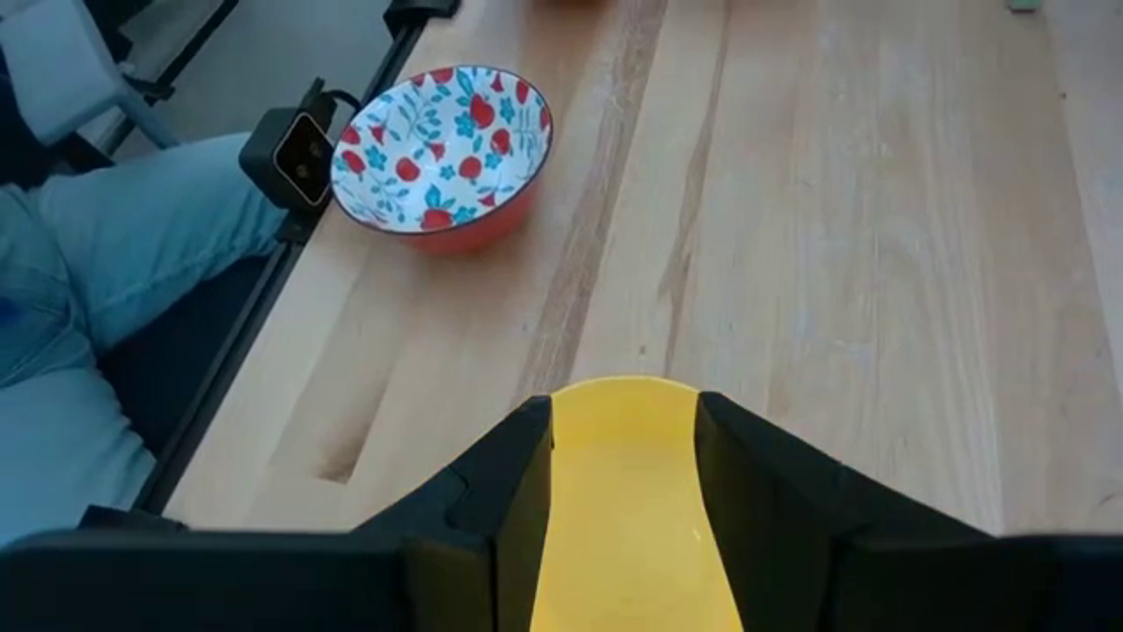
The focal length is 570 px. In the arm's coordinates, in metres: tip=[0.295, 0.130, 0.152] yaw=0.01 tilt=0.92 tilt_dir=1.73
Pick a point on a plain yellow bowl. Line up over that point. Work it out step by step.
Plain yellow bowl: at (634, 576)
Spot straight below the gripper: (656, 548)
Gap right in the picture ≈ -0.010 m
Gap up in the picture ≈ -0.011 m
Picture right, in the arm's axes = (cos(yaw), sin(yaw)) = (cos(0.01), sin(0.01)) = (1.000, 0.010)
Picture up, in the arm's axes = (-sin(yaw), cos(yaw)) = (-0.010, 1.000)
Move = gap right × picture right + gap up × picture up = -0.010 × (1.000, 0.010) + (-0.011) × (-0.010, 1.000) = (-0.010, -0.011) m
Target = tip + move = (0.295, 0.130) + (-0.010, -0.011) = (0.285, 0.119) m
Length of the move = √((-0.010)² + (-0.011)²) = 0.015 m
Lined up already (within 0.02 m)? 0.015 < 0.02, so yes
